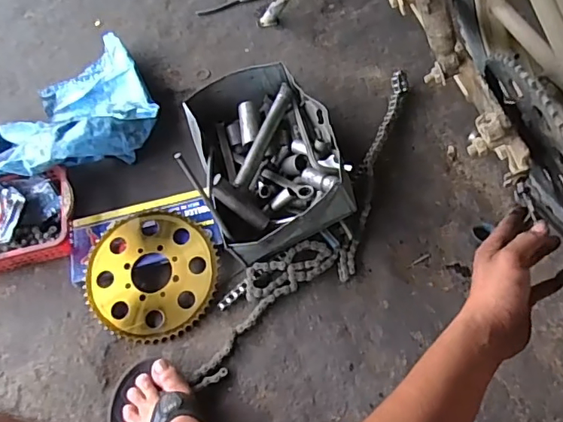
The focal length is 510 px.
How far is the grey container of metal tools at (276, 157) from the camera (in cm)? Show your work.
Edges: (235, 71), (295, 245)
Physical span ≈ 31.3 cm
Span in pixels = sqrt((295 - 235)^2 + (245 - 71)^2) = 184 px
Distance = focal length * physical span / span in pixels = 510 * 31.3 / 184 = 86.8 cm
